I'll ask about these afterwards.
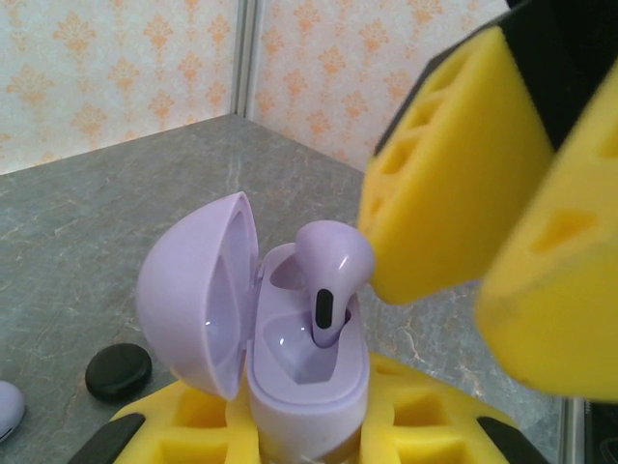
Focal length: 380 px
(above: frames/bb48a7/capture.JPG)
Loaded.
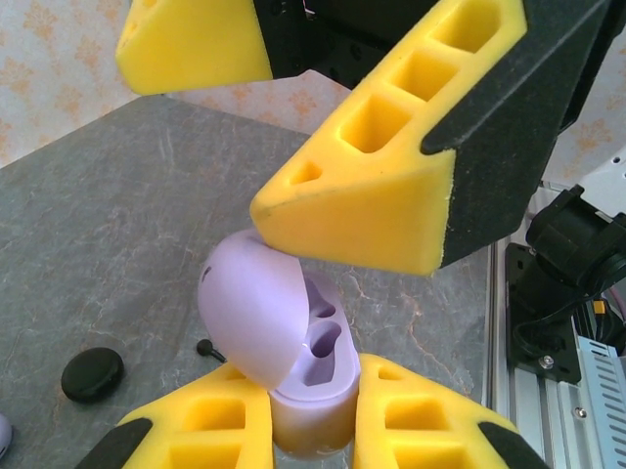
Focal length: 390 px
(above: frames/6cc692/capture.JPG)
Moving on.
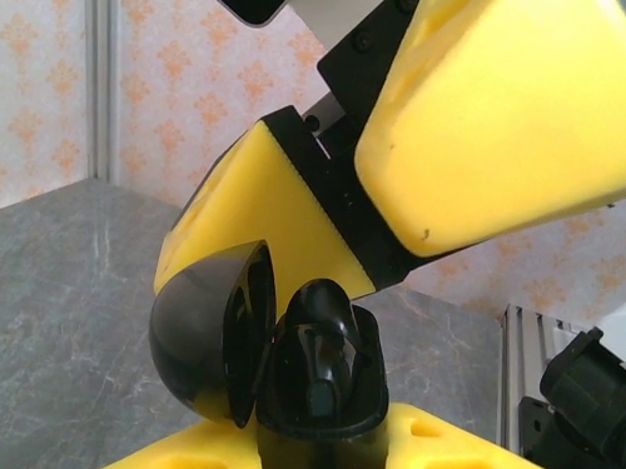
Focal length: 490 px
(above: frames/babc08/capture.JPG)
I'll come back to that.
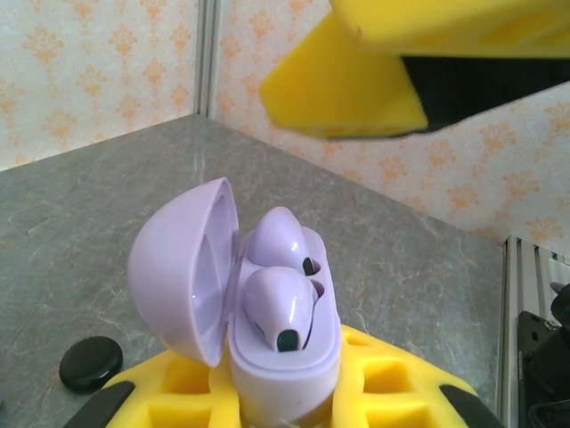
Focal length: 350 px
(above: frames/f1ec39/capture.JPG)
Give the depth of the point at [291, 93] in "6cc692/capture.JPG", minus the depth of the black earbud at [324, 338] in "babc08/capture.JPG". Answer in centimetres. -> 67.9 centimetres
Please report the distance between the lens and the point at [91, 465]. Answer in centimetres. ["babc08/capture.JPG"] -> around 37.3 centimetres
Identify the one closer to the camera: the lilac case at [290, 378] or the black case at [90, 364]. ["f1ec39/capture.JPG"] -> the lilac case
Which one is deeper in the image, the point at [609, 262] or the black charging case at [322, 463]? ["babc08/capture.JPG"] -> the point at [609, 262]
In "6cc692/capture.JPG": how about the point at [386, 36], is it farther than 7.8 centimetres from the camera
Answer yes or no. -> yes
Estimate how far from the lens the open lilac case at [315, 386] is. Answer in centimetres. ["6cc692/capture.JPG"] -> around 7.1 centimetres
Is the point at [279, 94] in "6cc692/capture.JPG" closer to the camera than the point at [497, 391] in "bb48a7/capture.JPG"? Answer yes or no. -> no
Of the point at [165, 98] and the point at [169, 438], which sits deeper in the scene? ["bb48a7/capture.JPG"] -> the point at [165, 98]
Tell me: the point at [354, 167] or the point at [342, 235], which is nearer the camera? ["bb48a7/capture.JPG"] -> the point at [342, 235]
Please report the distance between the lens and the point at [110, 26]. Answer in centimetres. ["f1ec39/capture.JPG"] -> around 59.6 centimetres
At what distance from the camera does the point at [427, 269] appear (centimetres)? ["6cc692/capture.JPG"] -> around 8.2 centimetres
